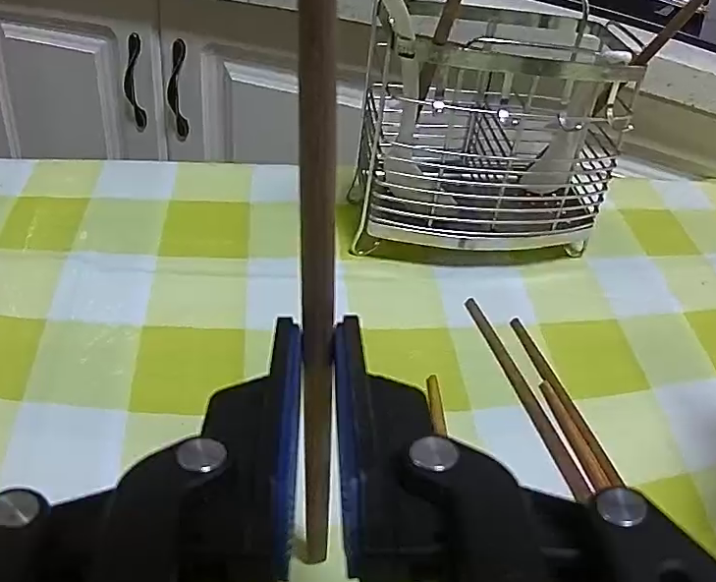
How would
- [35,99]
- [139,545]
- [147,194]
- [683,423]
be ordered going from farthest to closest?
[35,99] > [147,194] > [683,423] > [139,545]

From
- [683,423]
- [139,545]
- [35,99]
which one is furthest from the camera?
[35,99]

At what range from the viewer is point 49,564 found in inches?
2.60

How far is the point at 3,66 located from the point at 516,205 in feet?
2.554

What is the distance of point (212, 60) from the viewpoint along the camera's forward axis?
2.083 feet

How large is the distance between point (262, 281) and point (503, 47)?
188mm

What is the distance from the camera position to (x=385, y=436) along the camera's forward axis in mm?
90

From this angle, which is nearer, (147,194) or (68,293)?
(68,293)

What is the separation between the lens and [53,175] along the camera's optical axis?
0.399m

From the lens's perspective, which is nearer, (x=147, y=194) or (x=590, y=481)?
(x=590, y=481)

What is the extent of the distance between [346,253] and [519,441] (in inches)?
6.29

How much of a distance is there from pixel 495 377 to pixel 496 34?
7.98 inches

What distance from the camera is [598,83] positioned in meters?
0.291

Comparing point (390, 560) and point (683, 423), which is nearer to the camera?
point (390, 560)

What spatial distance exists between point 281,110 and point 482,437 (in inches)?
18.72

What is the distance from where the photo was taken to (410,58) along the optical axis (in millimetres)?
284

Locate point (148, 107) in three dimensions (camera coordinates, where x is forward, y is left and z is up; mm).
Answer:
(703, 263, 225)

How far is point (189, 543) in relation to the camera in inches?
2.83

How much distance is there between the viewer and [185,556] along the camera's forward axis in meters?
0.069

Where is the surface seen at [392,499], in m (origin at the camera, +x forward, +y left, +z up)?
(0.079, -0.005, -0.029)

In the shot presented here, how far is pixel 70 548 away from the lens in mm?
70

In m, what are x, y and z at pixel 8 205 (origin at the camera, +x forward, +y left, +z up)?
(0.370, 0.243, 0.052)

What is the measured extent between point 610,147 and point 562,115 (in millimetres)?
51
